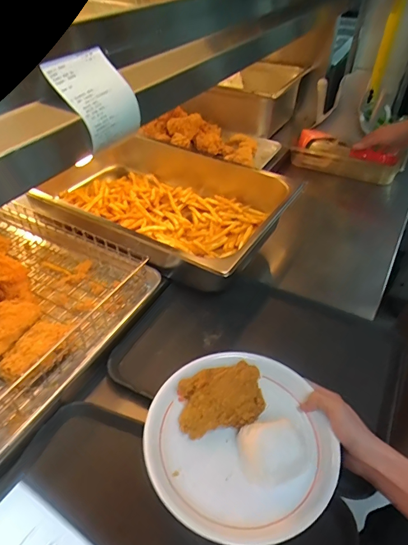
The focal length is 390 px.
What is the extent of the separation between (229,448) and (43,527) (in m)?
0.259

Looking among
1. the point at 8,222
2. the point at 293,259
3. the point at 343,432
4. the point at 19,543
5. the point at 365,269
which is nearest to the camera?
the point at 19,543

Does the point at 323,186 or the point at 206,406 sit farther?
the point at 323,186

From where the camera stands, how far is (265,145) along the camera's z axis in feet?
3.433

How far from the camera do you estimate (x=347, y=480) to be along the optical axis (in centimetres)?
48.0

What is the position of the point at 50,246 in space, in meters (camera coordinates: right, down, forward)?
(-0.300, -0.050, 0.761)

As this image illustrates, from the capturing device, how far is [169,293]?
2.240 feet

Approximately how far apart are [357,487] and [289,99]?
3.337ft

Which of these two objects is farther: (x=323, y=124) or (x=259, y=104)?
(x=323, y=124)

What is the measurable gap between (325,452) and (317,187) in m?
0.866

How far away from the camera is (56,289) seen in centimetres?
67.2

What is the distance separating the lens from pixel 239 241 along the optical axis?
75.3cm

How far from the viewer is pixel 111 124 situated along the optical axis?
1.254 feet

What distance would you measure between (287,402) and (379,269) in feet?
3.239

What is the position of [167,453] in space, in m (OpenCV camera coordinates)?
(-0.042, 0.210, 0.450)

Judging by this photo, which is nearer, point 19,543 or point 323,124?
point 19,543

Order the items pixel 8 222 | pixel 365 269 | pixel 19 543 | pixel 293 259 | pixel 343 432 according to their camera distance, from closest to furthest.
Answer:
pixel 19 543, pixel 343 432, pixel 8 222, pixel 365 269, pixel 293 259

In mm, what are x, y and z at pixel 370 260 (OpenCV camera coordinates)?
(573, -41, 1343)

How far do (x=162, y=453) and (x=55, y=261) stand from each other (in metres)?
0.423

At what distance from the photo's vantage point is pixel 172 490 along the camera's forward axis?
41.9 cm

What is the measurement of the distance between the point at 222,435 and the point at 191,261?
0.816 feet

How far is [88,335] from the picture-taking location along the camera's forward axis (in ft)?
1.940

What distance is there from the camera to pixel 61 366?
0.559 m
